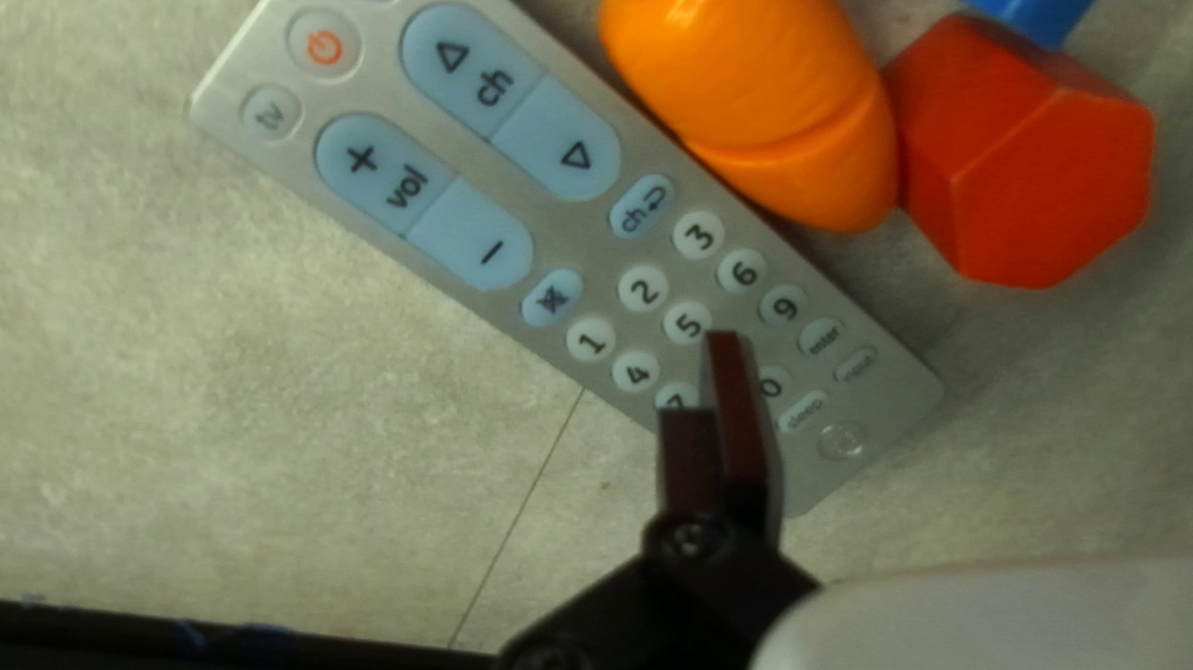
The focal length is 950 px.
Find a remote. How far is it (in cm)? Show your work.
Position in the image: (448, 195)
Opposite edges: (504, 332), (653, 125)
Apparent size = sqrt((653 - 504)^2 + (332 - 125)^2) = 255 px
Physical size: about 4.7 cm
Distance from the camera = focal length * physical size / apparent size = 950 * 4.7 / 255 = 17.5 cm
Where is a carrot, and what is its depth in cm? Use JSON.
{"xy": [754, 61], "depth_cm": 14.5}
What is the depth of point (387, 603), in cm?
25.1
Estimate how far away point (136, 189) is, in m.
0.173
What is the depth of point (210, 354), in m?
0.197
